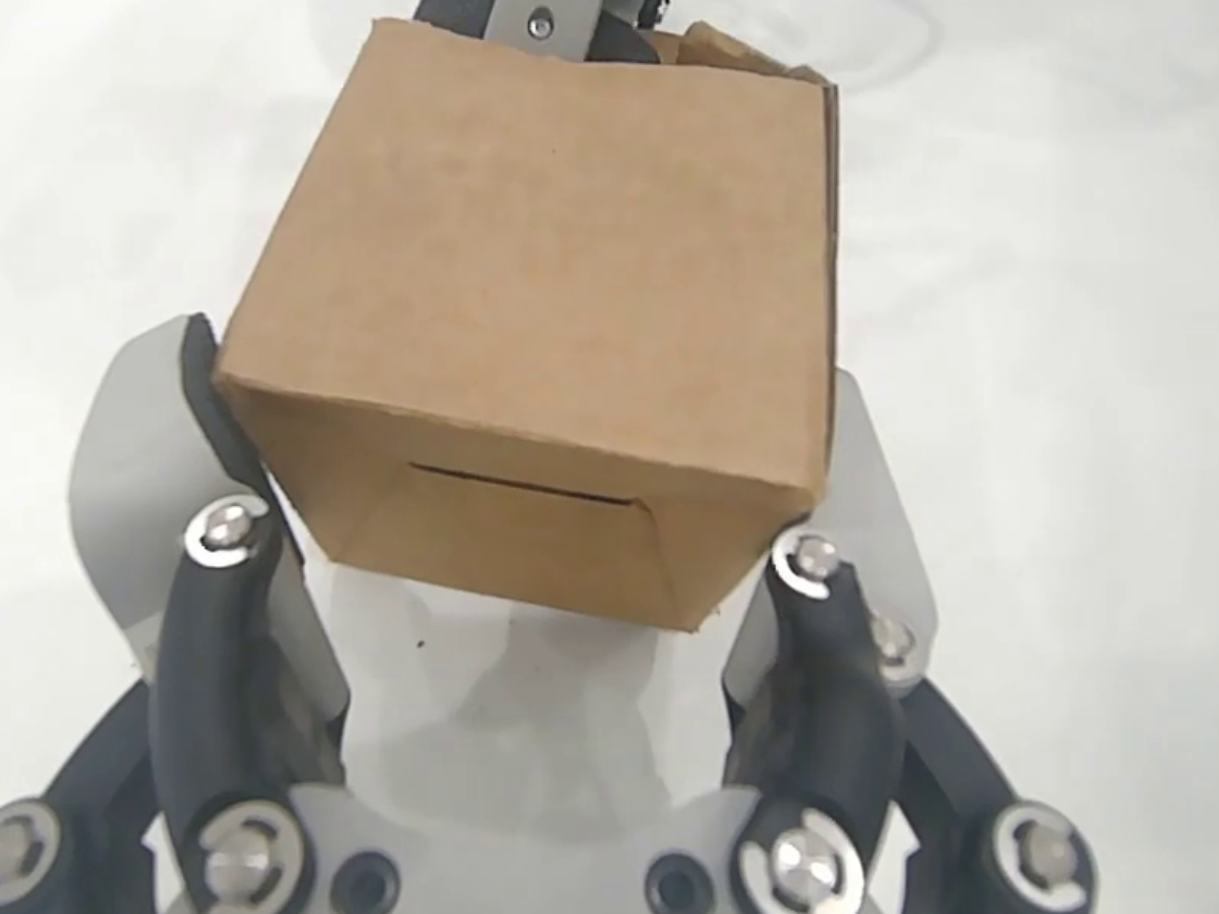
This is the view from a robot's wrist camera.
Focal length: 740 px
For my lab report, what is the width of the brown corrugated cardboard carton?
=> 75 millimeters.
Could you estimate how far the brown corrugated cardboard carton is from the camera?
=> 90 millimeters.
